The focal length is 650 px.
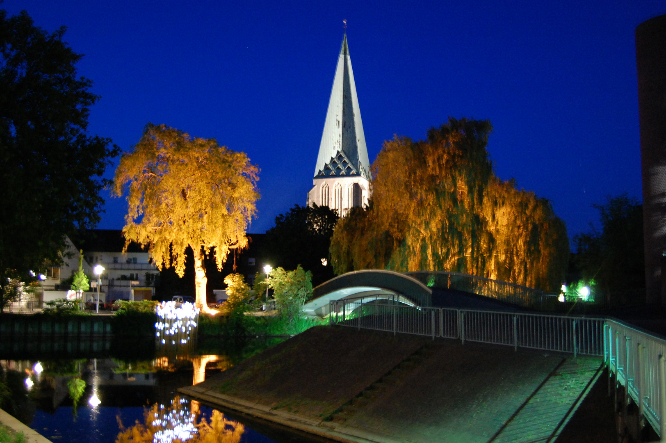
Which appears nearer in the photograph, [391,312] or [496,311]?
[496,311]

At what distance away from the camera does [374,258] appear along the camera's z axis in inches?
1435

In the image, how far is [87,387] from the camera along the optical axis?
23.1 metres

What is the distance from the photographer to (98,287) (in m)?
49.4

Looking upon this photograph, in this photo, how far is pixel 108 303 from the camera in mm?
62406

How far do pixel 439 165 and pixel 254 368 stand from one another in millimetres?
17085

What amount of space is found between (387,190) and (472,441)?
77.4 feet

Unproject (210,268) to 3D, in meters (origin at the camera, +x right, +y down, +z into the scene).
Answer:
(-14.04, 5.32, 74.81)

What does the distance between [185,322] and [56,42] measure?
71.1 ft

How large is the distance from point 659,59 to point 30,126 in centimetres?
2645

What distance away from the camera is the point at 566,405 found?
40.1ft

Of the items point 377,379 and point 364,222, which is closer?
point 377,379

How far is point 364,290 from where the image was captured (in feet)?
121

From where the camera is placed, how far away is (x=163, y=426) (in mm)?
16422

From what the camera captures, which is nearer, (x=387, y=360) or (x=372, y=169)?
(x=387, y=360)

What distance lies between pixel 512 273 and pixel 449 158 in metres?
6.64

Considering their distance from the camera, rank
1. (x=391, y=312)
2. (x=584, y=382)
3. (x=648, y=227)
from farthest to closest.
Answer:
1. (x=648, y=227)
2. (x=391, y=312)
3. (x=584, y=382)

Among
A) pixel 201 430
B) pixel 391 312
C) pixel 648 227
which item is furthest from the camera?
pixel 648 227

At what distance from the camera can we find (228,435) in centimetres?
1536

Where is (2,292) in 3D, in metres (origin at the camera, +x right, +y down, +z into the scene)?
(-22.28, 4.80, 44.16)

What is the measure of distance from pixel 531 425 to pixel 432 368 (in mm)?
3986

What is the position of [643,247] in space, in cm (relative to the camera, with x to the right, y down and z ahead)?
(1794, 148, 3781)

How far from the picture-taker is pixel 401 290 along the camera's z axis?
1228 inches
